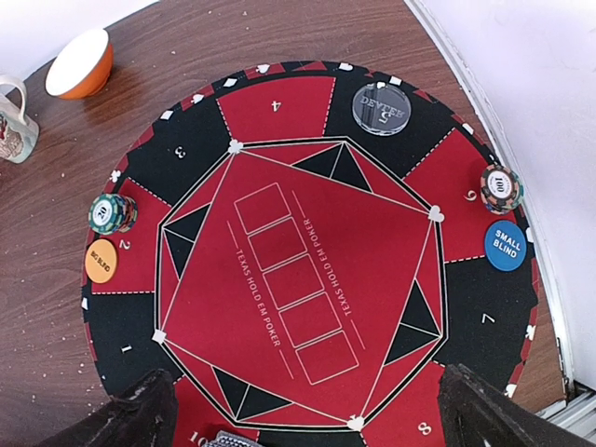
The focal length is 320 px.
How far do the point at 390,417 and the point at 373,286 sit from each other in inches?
4.84

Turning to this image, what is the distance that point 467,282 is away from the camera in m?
0.259

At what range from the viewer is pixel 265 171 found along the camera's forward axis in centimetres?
30.4

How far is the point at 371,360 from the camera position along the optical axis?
0.828ft

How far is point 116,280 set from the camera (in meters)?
0.294

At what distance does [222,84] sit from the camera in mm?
338

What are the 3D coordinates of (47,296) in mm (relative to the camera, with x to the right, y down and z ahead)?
(-323, 96, 302)

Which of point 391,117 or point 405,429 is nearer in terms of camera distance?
point 405,429

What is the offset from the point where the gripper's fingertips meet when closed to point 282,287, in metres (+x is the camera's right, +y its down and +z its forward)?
(-0.019, 0.004, 0.184)

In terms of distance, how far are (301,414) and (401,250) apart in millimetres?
173

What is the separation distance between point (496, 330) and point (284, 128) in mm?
287

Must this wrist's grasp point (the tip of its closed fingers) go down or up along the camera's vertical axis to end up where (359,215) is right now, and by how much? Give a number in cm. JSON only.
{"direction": "up", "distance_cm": 6.0}

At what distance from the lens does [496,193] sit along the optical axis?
24.9 centimetres

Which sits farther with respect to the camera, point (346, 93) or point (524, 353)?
point (346, 93)

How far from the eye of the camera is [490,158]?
284 millimetres

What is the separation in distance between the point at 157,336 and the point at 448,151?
343 mm

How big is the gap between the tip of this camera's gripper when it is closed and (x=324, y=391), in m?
0.185

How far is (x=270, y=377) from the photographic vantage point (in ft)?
0.844

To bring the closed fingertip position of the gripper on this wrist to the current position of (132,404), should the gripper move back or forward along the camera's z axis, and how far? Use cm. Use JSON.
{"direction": "back", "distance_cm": 2.5}

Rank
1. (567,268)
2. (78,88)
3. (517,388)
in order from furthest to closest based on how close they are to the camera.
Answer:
(78,88) > (567,268) > (517,388)

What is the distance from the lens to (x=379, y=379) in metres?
0.247

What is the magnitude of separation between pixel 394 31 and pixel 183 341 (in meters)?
0.427

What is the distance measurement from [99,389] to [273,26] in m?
0.490

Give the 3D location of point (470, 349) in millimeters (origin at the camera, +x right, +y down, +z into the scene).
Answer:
(153, 117, 243)

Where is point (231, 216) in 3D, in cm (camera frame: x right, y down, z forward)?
(-6.8, -0.4, 29.7)

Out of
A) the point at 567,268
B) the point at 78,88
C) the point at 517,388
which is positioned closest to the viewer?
the point at 517,388

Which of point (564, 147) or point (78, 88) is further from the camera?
point (78, 88)
